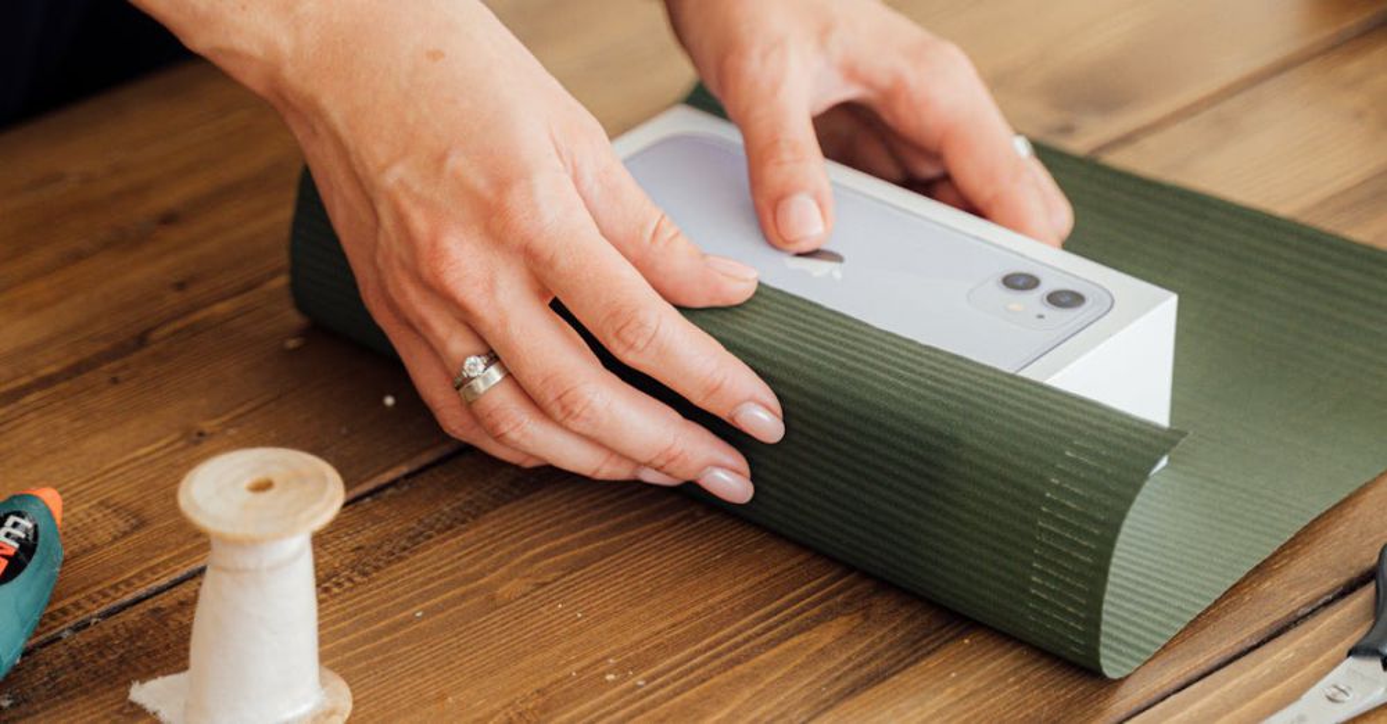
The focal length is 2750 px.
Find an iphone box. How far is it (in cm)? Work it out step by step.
Location: (924, 269)
Edges: (616, 149), (1169, 365)
Size in pixels = √((1169 - 616)² + (365 - 149)²) = 594 px
Real size ≈ 15.0 cm
Distance = focal length × real size / size in pixels = 2750 × 15.0 / 594 = 69.4 cm
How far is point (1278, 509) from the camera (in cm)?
66.5
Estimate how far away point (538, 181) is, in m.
0.670
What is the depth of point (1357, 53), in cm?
91.5
